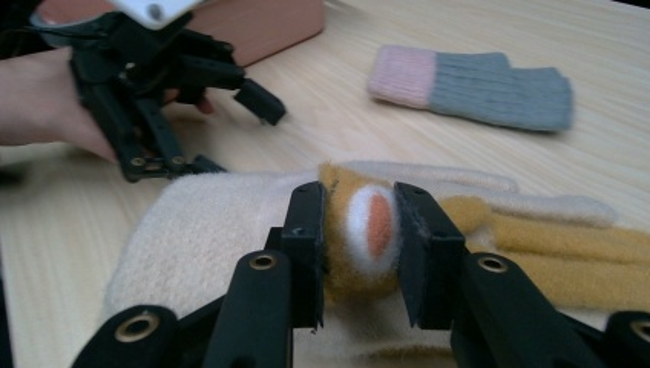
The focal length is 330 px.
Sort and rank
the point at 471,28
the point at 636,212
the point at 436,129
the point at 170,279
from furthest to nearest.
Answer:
1. the point at 471,28
2. the point at 436,129
3. the point at 636,212
4. the point at 170,279

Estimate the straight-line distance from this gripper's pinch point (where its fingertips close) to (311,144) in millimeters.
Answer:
159

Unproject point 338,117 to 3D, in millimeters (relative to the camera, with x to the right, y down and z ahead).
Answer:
(11, -56, 283)

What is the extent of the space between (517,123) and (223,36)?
0.261 m

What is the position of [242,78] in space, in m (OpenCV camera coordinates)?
(-0.064, -0.082, 0.262)

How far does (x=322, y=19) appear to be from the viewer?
36.7 cm

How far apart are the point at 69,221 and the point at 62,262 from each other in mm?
37

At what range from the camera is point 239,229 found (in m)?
0.115

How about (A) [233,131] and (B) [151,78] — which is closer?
(B) [151,78]

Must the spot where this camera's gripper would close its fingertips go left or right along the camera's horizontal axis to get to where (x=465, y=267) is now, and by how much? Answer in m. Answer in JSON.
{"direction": "right", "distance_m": 0.020}

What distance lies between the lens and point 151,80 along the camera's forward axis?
0.210 metres

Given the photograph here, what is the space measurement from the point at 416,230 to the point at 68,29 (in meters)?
0.230

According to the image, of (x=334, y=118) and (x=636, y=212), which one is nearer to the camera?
(x=636, y=212)

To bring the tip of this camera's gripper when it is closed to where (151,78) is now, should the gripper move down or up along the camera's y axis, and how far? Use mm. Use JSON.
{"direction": "up", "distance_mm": 73}

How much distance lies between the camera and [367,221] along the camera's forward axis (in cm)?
9.6

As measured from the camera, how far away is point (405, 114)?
27.6cm

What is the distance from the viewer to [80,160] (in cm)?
28.9

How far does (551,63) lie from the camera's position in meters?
0.301

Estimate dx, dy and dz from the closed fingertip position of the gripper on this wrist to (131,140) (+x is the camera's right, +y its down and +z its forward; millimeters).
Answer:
(-124, -32, 84)

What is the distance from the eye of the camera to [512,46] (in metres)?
0.324

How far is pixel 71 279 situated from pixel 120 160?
8.8 cm

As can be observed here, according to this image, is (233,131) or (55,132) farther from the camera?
(233,131)

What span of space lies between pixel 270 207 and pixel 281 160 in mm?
138

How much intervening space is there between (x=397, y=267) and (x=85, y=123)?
0.698 ft

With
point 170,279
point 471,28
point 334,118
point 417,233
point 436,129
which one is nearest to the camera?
point 417,233

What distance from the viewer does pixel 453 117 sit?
0.879 feet

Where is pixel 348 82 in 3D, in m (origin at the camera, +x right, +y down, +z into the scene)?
(0.023, -0.096, 0.314)
